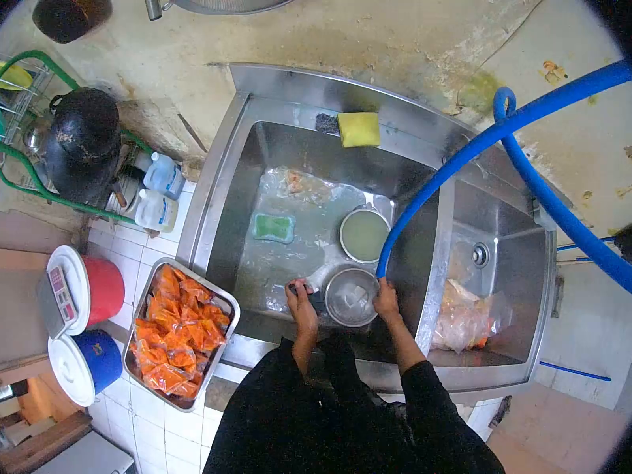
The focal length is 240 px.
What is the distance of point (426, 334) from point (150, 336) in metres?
0.612

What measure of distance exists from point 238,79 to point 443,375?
3.177ft

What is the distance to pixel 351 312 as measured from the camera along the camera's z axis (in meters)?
0.764

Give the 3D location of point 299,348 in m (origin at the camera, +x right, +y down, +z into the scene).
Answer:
(-0.029, 0.211, 0.426)

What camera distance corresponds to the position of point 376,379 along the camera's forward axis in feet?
1.594

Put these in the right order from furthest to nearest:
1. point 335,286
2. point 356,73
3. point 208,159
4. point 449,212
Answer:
point 335,286 > point 449,212 > point 208,159 > point 356,73

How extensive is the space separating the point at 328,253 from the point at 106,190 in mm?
950

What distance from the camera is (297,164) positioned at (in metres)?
0.787

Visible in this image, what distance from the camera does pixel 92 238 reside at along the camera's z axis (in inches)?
47.51

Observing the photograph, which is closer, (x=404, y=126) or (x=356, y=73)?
(x=356, y=73)

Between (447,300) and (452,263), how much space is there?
0.595 feet

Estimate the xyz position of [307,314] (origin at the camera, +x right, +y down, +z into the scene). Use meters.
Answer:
(-0.016, 0.157, 0.479)

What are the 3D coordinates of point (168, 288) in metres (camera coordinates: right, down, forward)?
(-0.274, 0.094, 0.385)

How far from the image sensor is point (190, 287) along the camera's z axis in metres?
0.401

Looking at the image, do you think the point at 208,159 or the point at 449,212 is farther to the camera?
the point at 449,212

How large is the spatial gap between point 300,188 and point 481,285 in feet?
2.830

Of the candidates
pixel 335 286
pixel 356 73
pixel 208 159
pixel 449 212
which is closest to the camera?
pixel 356 73

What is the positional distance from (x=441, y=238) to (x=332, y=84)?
19.05 inches

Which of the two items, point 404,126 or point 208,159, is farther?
point 404,126

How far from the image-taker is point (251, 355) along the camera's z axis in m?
0.436

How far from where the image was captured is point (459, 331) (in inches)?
28.74

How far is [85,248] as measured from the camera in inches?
46.01

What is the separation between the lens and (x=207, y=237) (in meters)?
0.493
